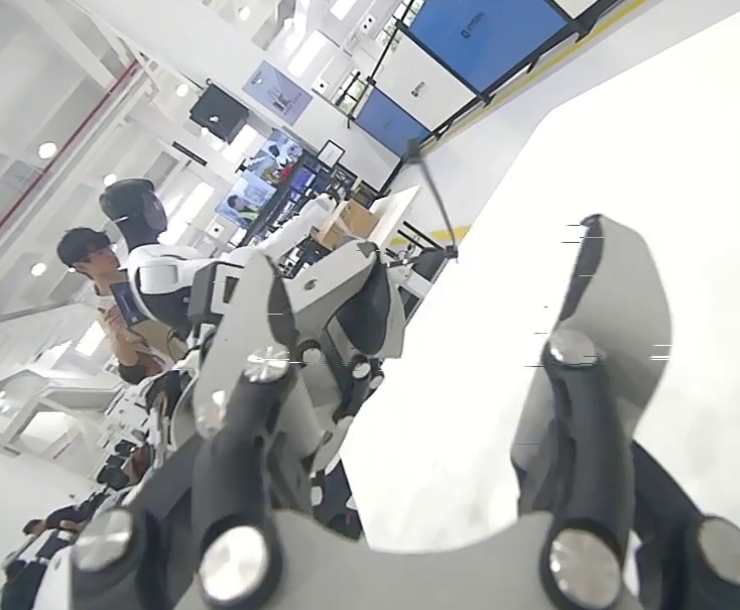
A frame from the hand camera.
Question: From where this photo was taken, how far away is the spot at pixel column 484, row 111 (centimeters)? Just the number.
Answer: 346.7

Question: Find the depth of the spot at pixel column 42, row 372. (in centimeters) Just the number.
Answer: 613.7

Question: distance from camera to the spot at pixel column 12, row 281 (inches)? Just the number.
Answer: 239.1

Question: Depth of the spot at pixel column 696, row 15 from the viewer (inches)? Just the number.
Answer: 60.3

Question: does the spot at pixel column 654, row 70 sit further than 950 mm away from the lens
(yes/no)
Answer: no

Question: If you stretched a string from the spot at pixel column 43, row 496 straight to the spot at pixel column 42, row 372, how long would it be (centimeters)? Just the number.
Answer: 142.8

